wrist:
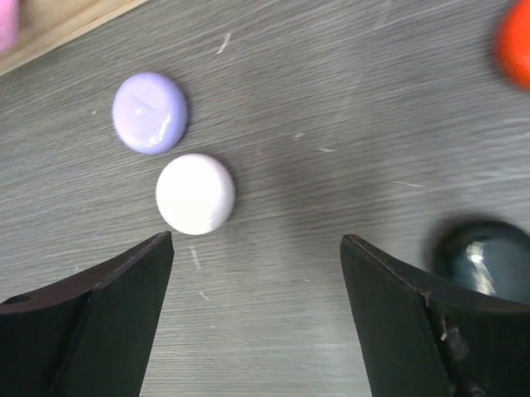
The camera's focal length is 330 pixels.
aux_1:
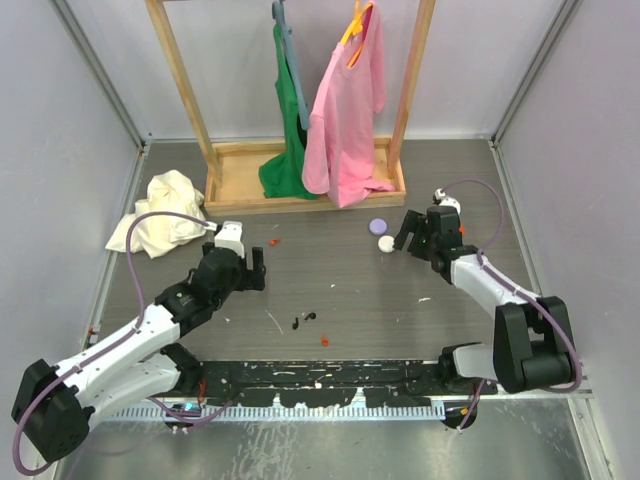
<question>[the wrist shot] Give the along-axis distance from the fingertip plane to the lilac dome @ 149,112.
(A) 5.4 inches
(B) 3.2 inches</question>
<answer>B</answer>
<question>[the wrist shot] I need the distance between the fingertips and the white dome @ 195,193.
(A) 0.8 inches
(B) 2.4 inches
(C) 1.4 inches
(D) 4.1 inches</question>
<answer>B</answer>
